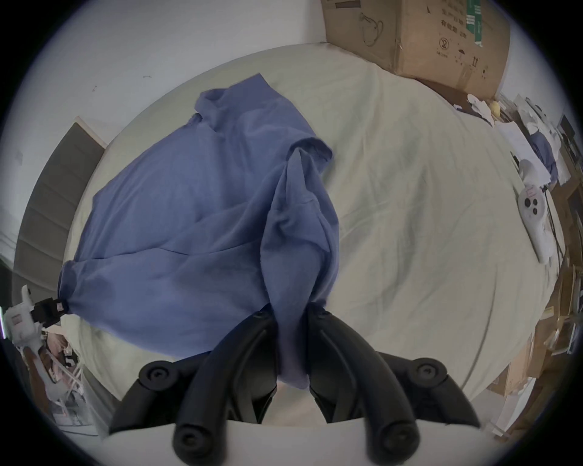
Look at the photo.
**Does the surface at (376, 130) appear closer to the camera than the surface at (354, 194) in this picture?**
no

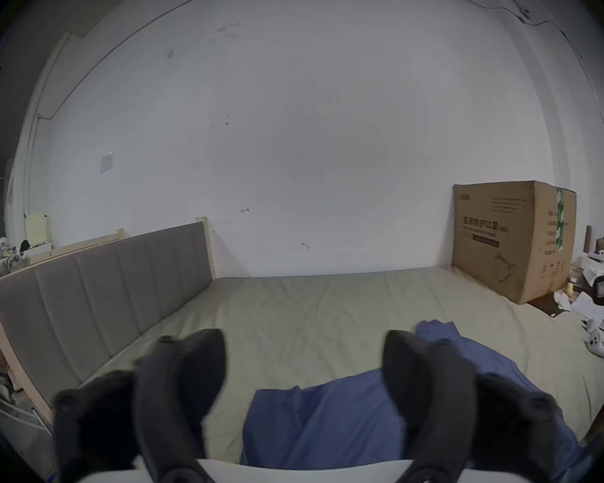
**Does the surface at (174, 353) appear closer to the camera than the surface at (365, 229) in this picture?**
yes

